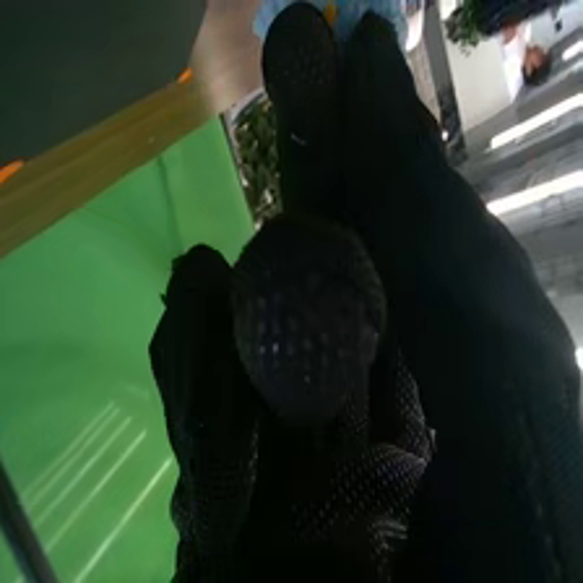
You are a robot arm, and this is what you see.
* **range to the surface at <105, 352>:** 101.7 cm
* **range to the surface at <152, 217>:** 113.0 cm
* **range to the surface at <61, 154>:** 23.7 cm
